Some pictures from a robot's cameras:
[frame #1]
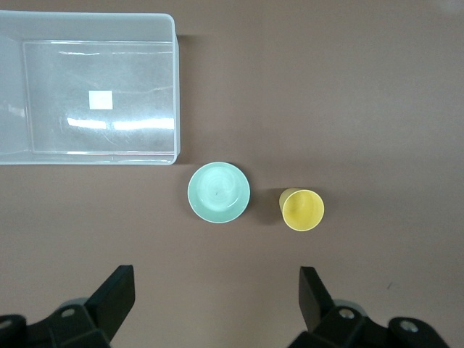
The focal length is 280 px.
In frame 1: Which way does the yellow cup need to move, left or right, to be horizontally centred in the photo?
Left

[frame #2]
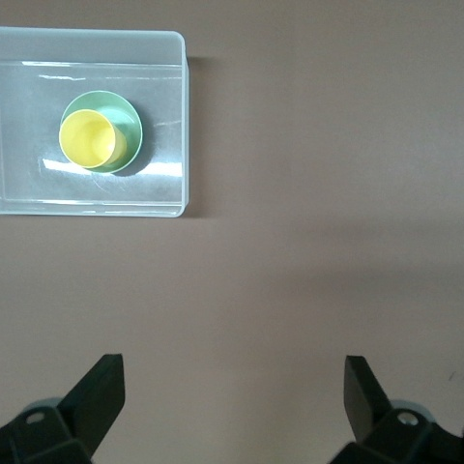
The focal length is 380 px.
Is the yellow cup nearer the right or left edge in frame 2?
Left

